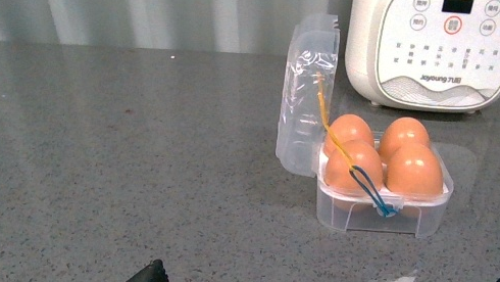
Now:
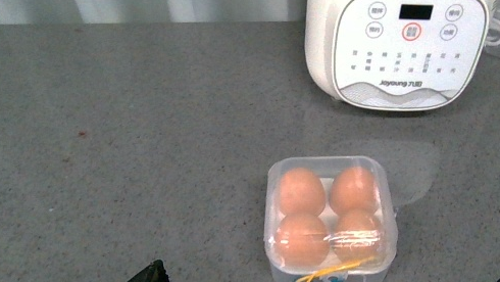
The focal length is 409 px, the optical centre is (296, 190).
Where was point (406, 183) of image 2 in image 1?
[450, 164]
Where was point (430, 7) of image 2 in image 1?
[470, 1]
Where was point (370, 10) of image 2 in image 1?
[415, 3]
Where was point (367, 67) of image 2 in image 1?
[409, 61]
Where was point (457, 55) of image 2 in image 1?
[495, 52]
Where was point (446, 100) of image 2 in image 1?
[484, 100]
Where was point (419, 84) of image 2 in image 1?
[458, 80]
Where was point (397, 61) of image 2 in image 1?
[438, 55]
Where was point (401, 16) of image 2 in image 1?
[444, 9]
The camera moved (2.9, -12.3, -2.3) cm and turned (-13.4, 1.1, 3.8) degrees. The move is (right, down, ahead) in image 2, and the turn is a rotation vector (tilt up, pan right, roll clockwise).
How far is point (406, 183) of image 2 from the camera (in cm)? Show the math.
Match in image 1: (450, 164)
Lens distortion: small
Corrected for the turn = (450, 164) rotated by (13.4, -1.1, -3.8) degrees = (443, 55)
Shift in y = 55 - 183 = -128 px
Pixels from centre = 55 - 190 = -135 px
Depth = (focal length * move down - pixels from centre * move ahead) / shift = (409 * (-12.3) - (-135) * (-2.3)) / (-128) = (-5030.7 - 310.5) / (-128) = -5341.2 / (-128) = 41.7 cm
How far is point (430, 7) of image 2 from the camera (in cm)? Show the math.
Match in image 1: (470, 1)
Lens distortion: small
Corrected for the turn = (470, 1) rotated by (13.4, -1.1, -3.8) degrees = (469, -143)
Shift in y = -143 - 7 = -150 px
Pixels from centre = -143 - 190 = -333 px
Depth = (focal length * move down - pixels from centre * move ahead) / shift = (409 * (-12.3) - (-333) * (-2.3)) / (-150) = (-5030.7 - 765.9) / (-150) = -5796.6 / (-150) = 38.6 cm
